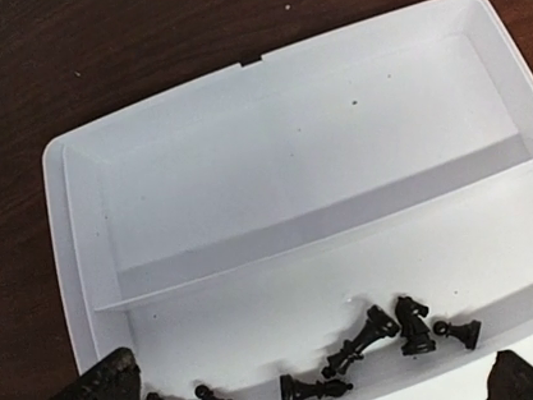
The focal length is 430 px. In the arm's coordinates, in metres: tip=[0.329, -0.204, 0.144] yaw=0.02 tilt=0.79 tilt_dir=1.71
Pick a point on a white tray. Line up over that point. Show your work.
White tray: pixel (312, 145)
Going straight down, the gripper lands at: (341, 344)
Error right in the image ≈ -0.017 m
Error up in the image ≈ 0.110 m
Image right, in the arm's axes = (cos(yaw), sin(yaw)) = (cos(0.02), sin(0.02)) = (1.000, 0.020)
Image up, in the arm's axes = (-sin(yaw), cos(yaw)) = (-0.020, 1.000)
Move = error right · image right + error up · image up = -0.017 · (1.000, 0.020) + 0.110 · (-0.020, 1.000) = (-0.019, 0.110) m
New position = tip + move = (0.329, -0.204) + (-0.019, 0.110) = (0.310, -0.094) m
Distance to move = √((-0.019)² + 0.110²) = 0.112 m
Lined up to begin with (within 0.02 m)? 0.112 ≥ 0.02, so no
